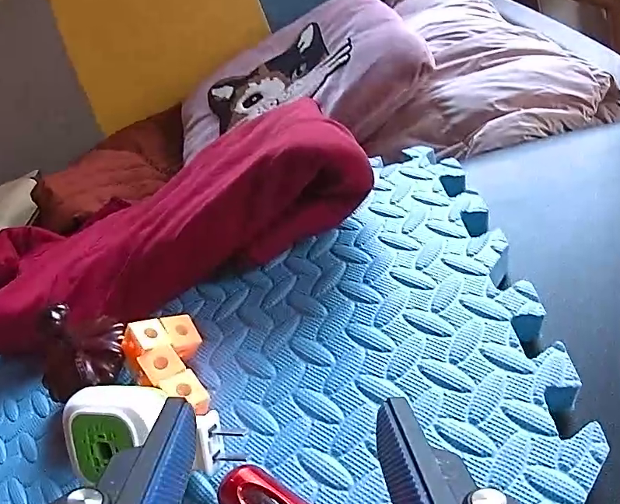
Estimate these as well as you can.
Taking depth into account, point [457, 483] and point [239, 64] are 758 millimetres apart.
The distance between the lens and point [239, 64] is 737 millimetres.
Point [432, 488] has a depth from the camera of 78 millimetres.
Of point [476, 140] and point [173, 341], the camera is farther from point [476, 140].
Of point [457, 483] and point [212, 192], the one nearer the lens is point [457, 483].
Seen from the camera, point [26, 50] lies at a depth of 793 millimetres.
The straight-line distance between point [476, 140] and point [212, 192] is 260 millimetres.
